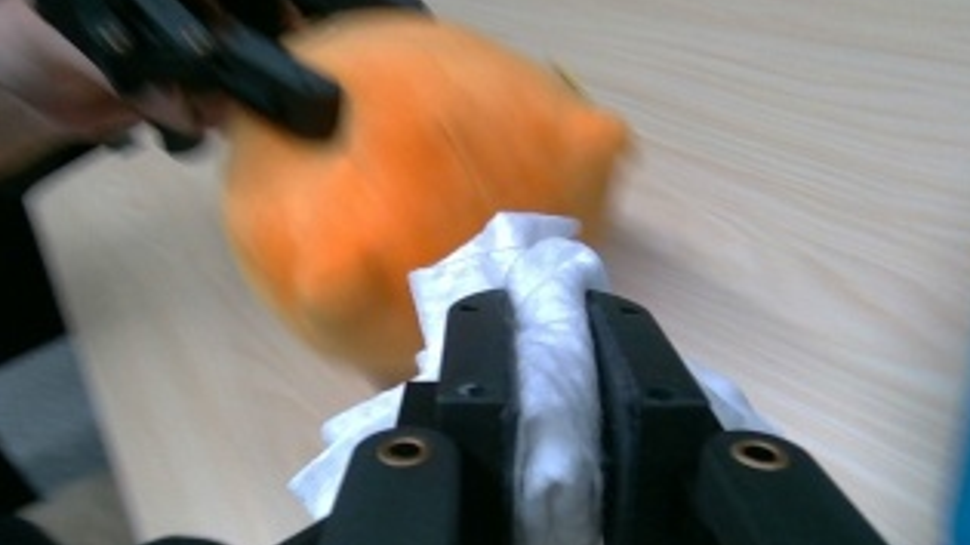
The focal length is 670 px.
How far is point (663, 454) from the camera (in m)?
0.071
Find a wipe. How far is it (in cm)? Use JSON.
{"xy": [525, 257], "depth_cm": 11.9}
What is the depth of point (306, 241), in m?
0.183
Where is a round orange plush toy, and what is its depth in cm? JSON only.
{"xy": [469, 140], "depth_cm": 18.4}
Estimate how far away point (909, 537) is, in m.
0.173
